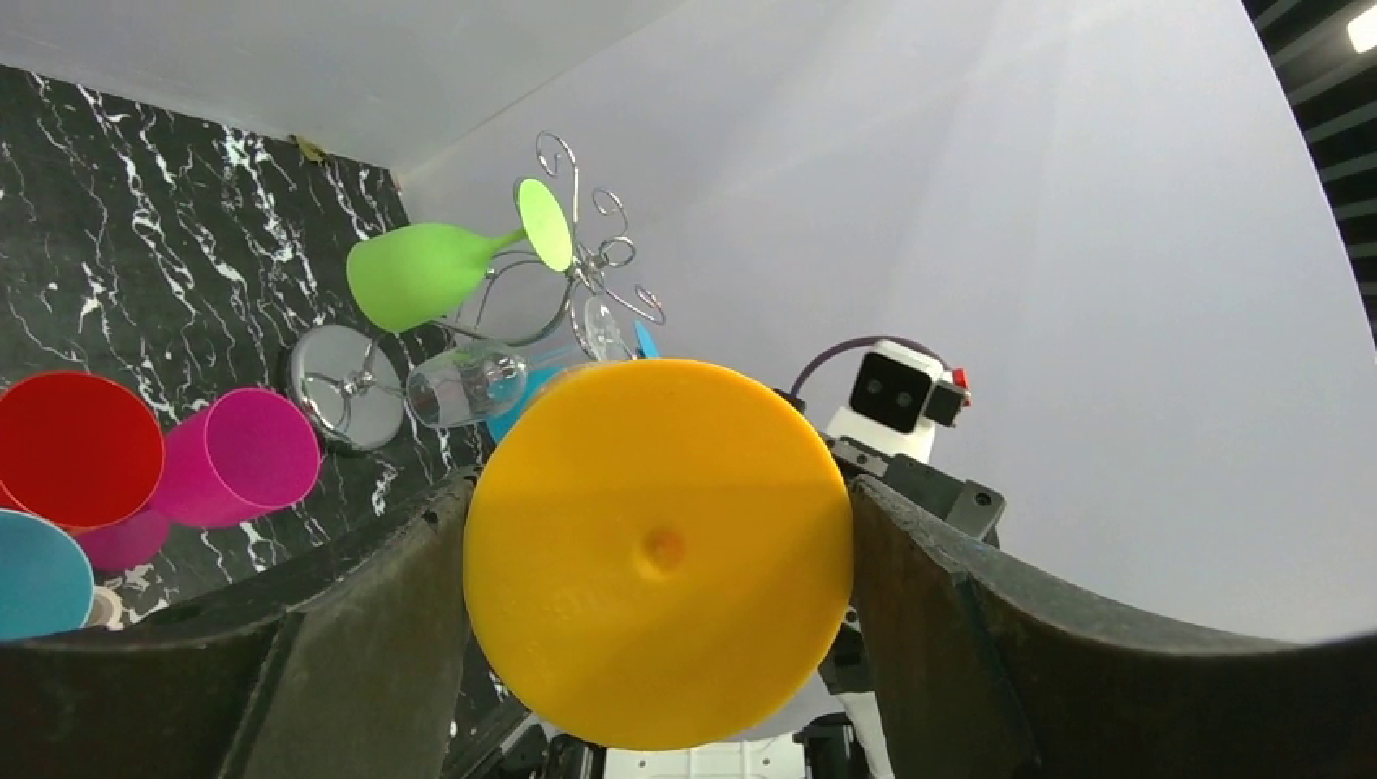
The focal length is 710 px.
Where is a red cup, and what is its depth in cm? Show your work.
Position in the image: (78, 426)
Edges: (82, 374), (82, 531)
Span in the image = 531 - 374 = 157 px
Real span ~ 8.5 cm
Depth = focal length * real span / span in the image = 710 * 8.5 / 157 = 38.4 cm
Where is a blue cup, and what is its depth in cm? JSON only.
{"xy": [44, 567], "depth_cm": 34.3}
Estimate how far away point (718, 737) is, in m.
0.127
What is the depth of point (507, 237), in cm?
56.2
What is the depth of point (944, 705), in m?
0.090
